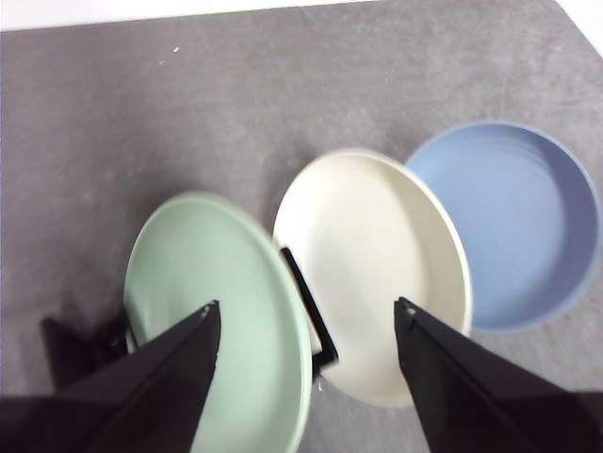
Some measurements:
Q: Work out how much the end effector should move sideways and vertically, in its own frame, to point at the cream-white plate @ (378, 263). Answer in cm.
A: Shift 5.8 centimetres right and 8.2 centimetres down.
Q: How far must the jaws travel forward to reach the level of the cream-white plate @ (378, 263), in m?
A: Around 0.209 metres to go.
